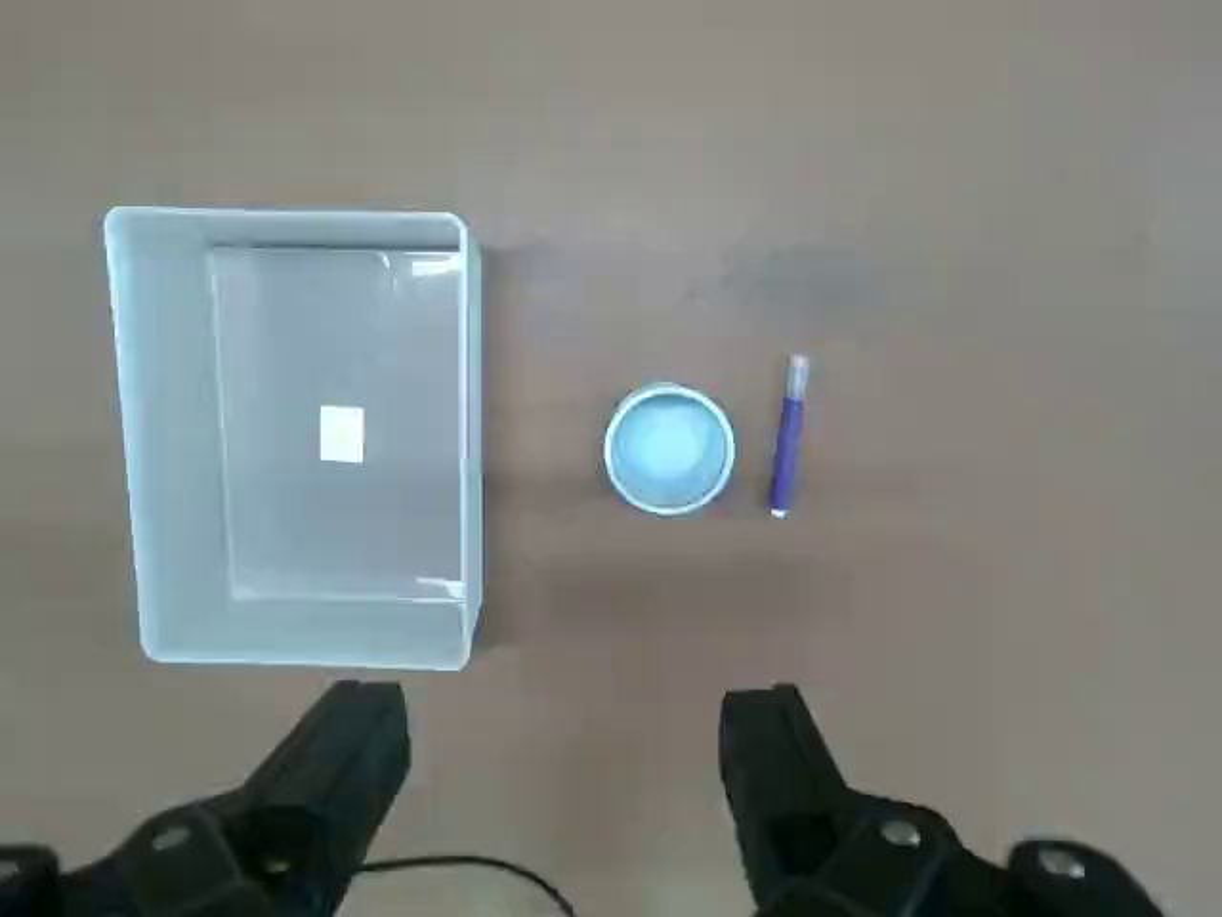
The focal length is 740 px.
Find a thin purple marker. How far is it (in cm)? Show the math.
Pixel: (787, 459)
Edge pixels: (779, 517), (798, 356)
Apparent size = √((798 - 779)² + (517 - 356)²) = 162 px
Actual size ≈ 13.3 cm
Distance from the camera = focal length × actual size / apparent size = 740 × 13.3 / 162 = 60.8 cm
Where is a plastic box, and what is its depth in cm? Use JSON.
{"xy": [298, 344], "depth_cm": 59.5}
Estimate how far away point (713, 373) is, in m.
0.601
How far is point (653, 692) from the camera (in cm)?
64.9
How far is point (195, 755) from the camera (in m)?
0.660
